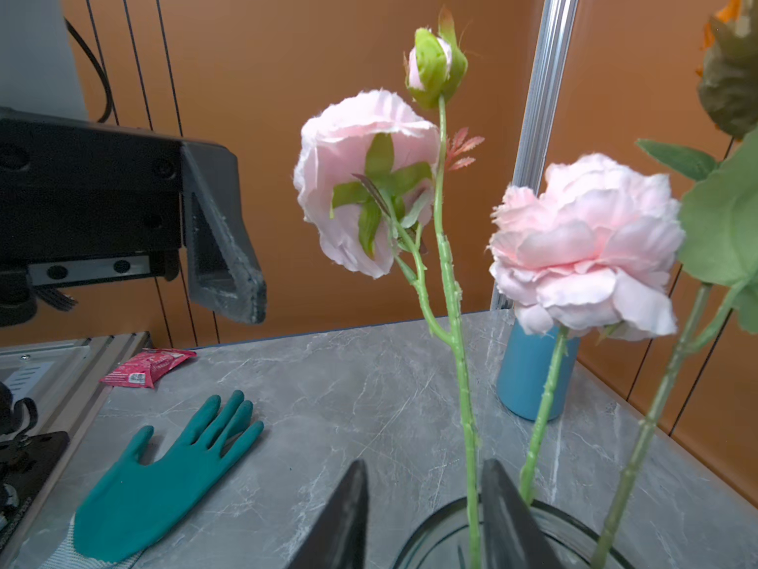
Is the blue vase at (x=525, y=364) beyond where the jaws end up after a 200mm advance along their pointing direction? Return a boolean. true
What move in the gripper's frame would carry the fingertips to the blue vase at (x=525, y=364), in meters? right by 0.141m, then down by 0.202m, then forward by 0.292m
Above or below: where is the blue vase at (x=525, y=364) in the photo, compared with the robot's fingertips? above
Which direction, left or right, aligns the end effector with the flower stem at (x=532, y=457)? right
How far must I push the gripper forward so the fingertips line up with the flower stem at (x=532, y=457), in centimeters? 2.0cm
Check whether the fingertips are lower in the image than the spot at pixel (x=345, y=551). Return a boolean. false
